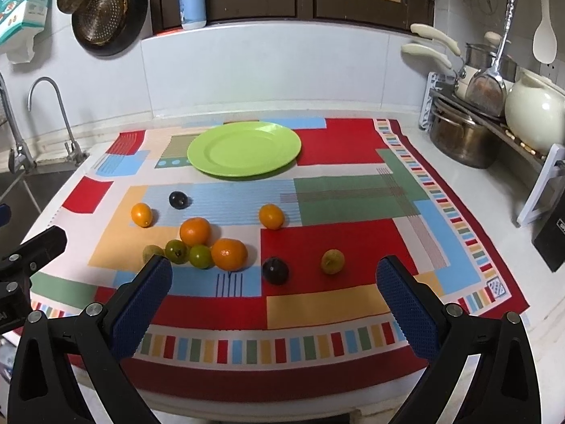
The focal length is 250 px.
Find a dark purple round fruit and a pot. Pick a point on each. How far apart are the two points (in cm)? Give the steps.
Dark purple round fruit: at (274, 270), depth: about 24.4 cm
Pot: at (462, 138), depth: about 42.6 cm
Difference in the image plane: about 45.3 cm
Depth difference = 42.6 - 24.4 = 18.2 cm
Straight-line distance = sqrt(difference in the image plane^2 + depth difference^2) = sqrt(45.3^2 + 18.2^2) = 48.8 cm
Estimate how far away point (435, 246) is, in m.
0.28
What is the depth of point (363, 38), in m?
0.48
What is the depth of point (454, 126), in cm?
43.0
